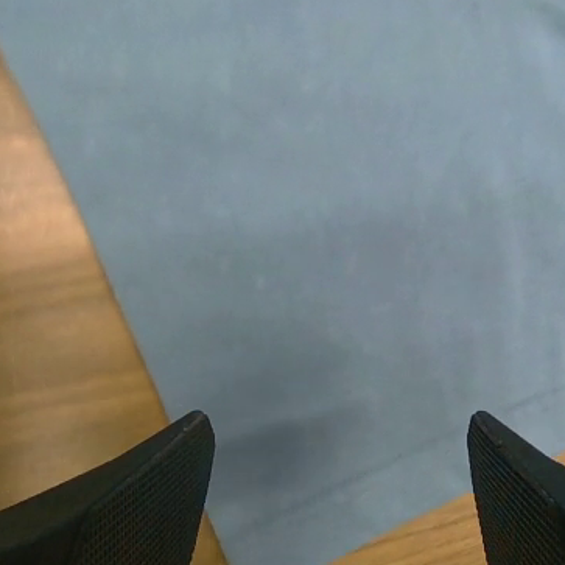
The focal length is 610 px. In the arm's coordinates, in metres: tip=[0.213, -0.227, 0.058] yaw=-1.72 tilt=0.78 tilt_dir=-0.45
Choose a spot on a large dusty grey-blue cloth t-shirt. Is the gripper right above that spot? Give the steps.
Large dusty grey-blue cloth t-shirt: pixel (391, 203)
Where the gripper would land: (300, 392)
Offset right in the image ≈ 0.029 m
Offset up in the image ≈ 0.059 m
Image right, in the arm's axes = (cos(yaw), sin(yaw)) = (cos(-1.72), sin(-1.72)) = (-0.149, -0.989)
Image up, in the arm's axes = (-sin(yaw), cos(yaw)) = (0.989, -0.149)
Move = offset right × image right + offset up × image up = 0.029 × (-0.149, -0.989) + 0.059 × (0.989, -0.149) = (0.054, -0.037) m
New position = tip + move = (0.213, -0.227) + (0.054, -0.037) = (0.267, -0.264) m
Distance to move = √(0.054² + (-0.037)²) = 0.065 m
Lined up (within 0.02 m)? 0.065 ≥ 0.02, so no
